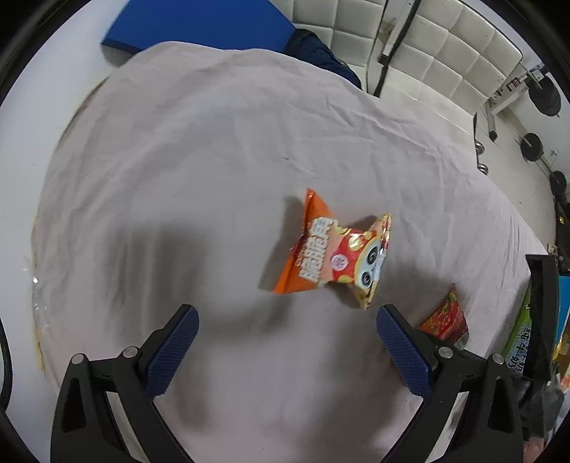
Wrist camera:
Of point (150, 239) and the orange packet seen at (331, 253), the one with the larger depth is point (150, 239).
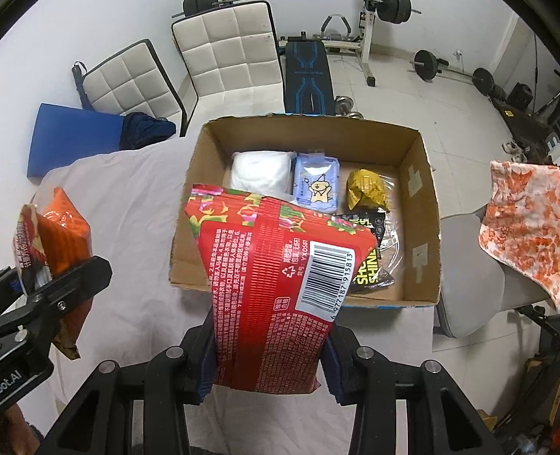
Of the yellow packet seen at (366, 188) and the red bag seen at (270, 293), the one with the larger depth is the yellow packet.
